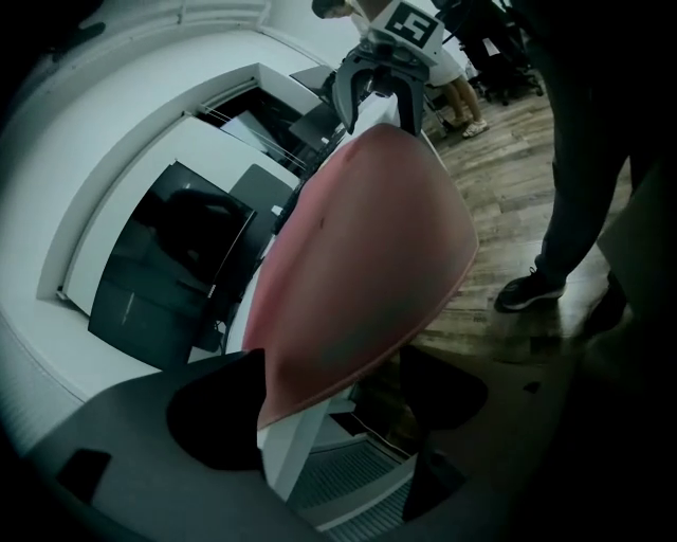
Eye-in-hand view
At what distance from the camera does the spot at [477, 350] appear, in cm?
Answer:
51.6cm
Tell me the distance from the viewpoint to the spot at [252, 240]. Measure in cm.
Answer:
60.3cm
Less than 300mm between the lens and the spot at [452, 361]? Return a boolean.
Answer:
False
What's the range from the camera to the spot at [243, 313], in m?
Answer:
0.450m
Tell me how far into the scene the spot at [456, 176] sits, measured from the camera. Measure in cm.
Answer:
88.3cm
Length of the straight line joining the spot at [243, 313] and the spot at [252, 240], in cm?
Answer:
30.6cm
